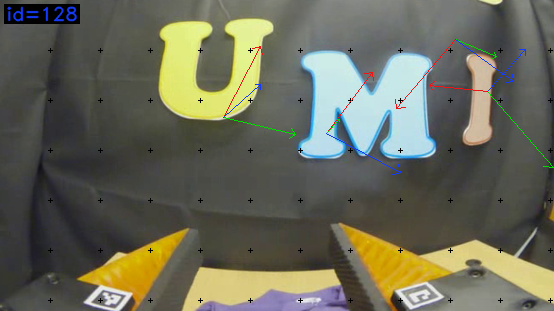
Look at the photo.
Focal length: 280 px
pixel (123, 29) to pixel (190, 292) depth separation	18.3 cm
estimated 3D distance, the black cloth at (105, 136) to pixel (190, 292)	60.7 cm
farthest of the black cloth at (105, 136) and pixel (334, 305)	the black cloth at (105, 136)
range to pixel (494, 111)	69.1 cm
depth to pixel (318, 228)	74.3 cm
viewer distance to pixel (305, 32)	73.8 cm
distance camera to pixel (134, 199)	76.3 cm
